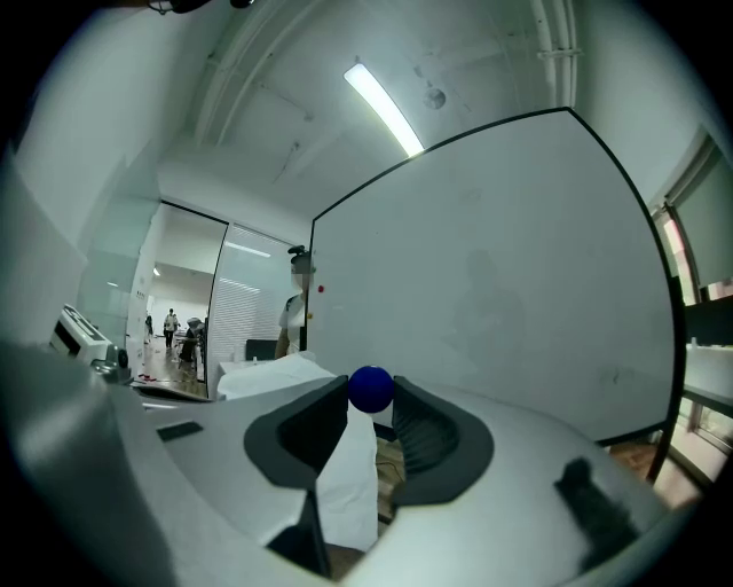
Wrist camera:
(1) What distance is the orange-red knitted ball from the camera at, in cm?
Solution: I can't find the orange-red knitted ball in this picture.
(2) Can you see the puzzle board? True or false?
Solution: False.
(3) Where in the image do you see the smooth round blue ball, and how far from the camera (in cm)?
Solution: [371, 389], 10.3 centimetres
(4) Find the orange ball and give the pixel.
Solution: I'd need a view that shows the orange ball, and this one doesn't.
(5) Does the spot at [361, 239] fall at a range of less than 200 centimetres from the camera? True or false?
Solution: True.
